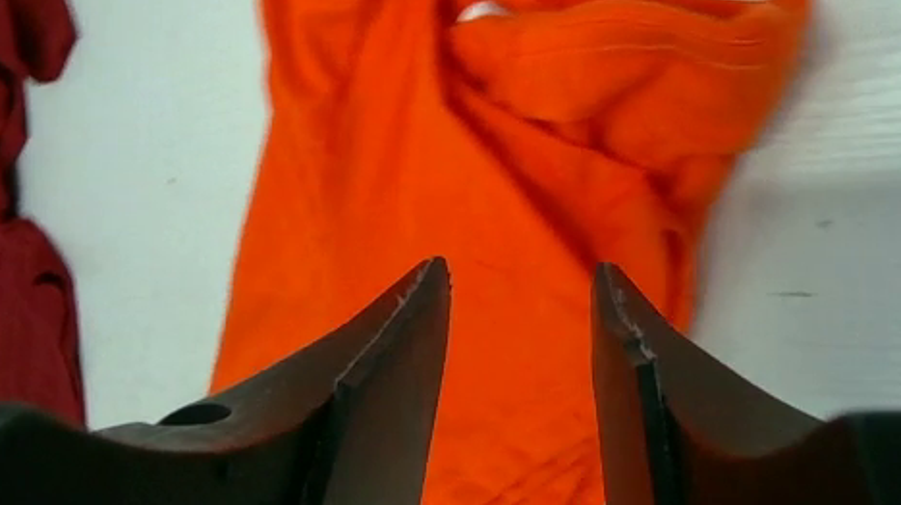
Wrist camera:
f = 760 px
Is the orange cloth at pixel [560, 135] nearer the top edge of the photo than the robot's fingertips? yes
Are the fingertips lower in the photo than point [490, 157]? yes
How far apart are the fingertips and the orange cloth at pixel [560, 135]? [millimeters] ~102 mm
